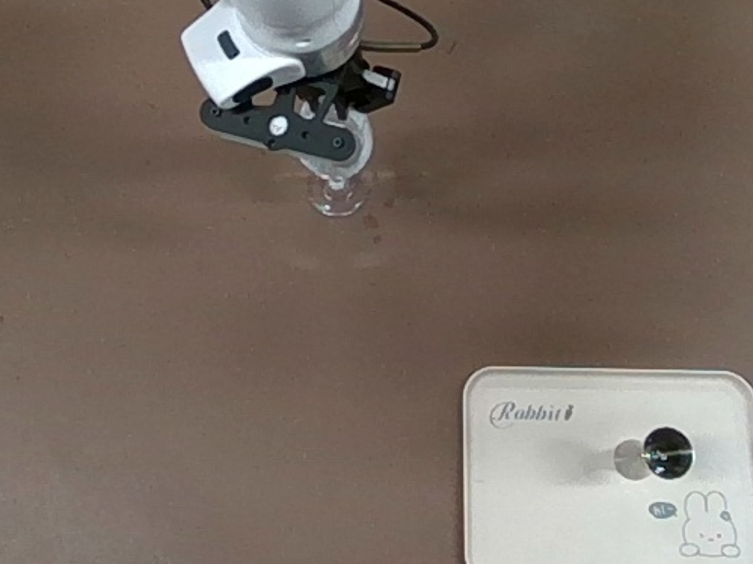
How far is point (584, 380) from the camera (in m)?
1.051
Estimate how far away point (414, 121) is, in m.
1.165
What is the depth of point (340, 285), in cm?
109.8
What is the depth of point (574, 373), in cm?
105.1
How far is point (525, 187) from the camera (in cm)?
113.0
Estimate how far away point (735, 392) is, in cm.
104.0
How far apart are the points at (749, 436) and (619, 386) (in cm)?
13.7
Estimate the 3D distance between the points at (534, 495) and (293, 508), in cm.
24.6
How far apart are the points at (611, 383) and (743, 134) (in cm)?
33.9
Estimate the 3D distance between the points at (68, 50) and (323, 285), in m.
0.428
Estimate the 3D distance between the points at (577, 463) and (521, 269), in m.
0.213
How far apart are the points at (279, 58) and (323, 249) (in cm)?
46.3
